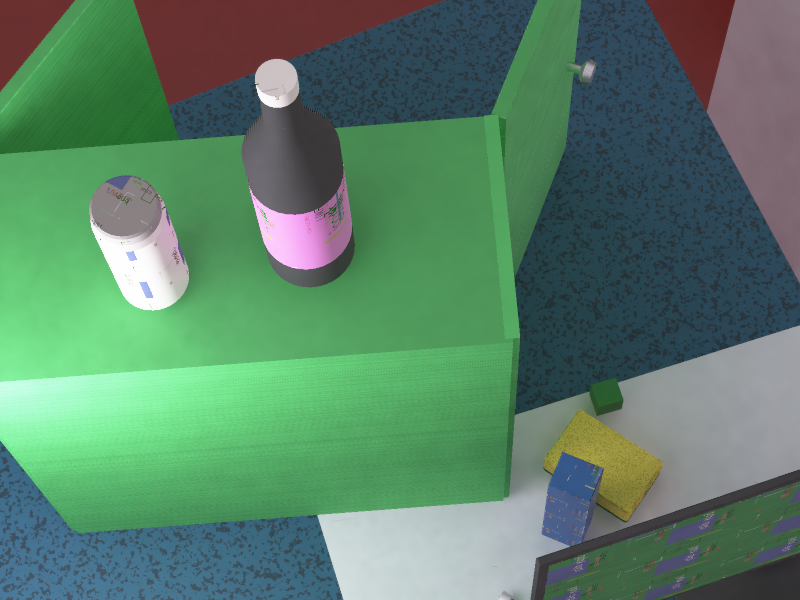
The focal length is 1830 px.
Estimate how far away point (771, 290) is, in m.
2.076
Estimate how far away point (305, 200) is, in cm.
140.2
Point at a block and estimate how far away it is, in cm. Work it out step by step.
Position in the image: (606, 396)
Edges: (601, 382), (611, 411)
Apparent span = √((611 - 601)² + (411 - 382)²) = 31 px
Actual span ≈ 3.5 cm
Distance = focal length × actual span / apparent span = 1830 × 3.5 / 31 = 206.6 cm
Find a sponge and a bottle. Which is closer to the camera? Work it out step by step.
Sponge: at (613, 455), depth ≈ 197.1 cm
Bottle: at (297, 182), depth ≈ 138.1 cm
Depths: 138.1 < 197.1
Closer: bottle
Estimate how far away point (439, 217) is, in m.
1.581
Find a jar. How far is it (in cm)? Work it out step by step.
Position in the image: (139, 242)
Edges: (106, 258), (172, 226)
Apparent span = √((172 - 106)² + (258 - 226)²) = 73 px
Actual span ≈ 5.8 cm
Distance = focal length × actual span / apparent span = 1830 × 5.8 / 73 = 145.4 cm
